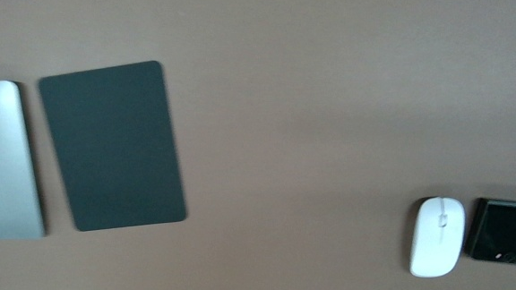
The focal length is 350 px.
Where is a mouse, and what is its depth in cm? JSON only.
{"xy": [439, 226], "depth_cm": 44.1}
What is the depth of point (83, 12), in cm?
41.1
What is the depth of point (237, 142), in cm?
44.5
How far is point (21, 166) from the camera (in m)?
0.454
